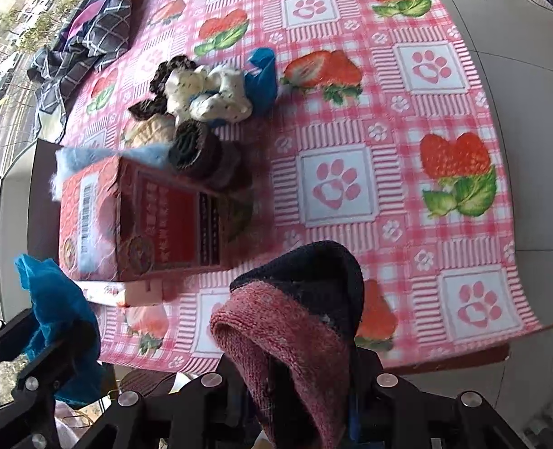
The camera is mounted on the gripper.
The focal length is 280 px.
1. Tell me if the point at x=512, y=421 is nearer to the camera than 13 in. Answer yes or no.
no
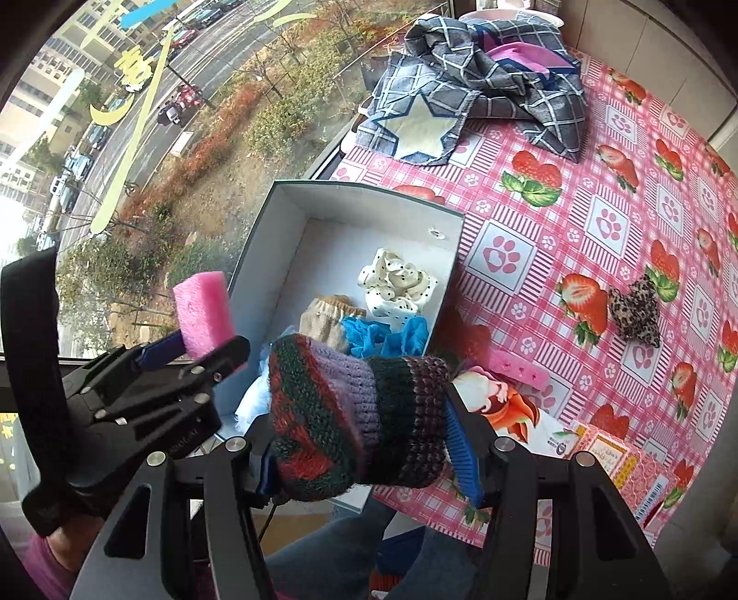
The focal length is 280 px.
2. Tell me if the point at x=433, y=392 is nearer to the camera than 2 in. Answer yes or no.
no
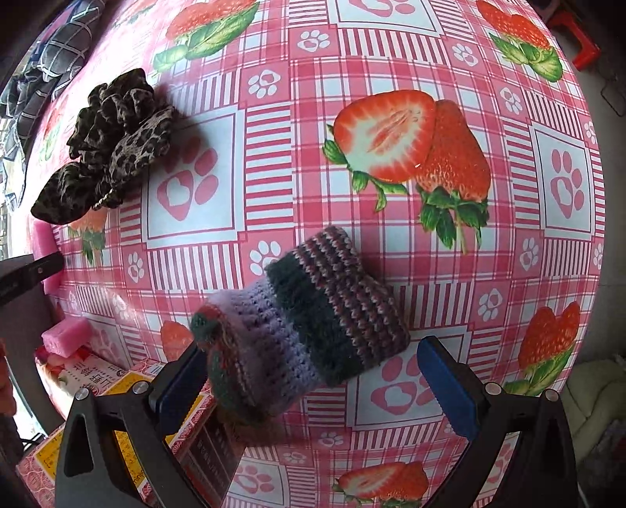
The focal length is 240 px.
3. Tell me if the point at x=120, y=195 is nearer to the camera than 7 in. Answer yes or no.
yes
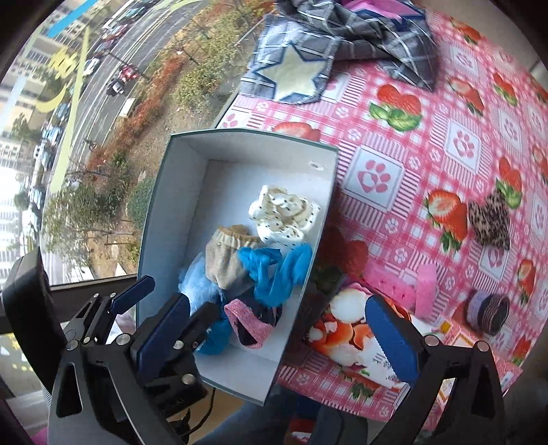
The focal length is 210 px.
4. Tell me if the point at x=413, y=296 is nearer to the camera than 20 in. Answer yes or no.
yes
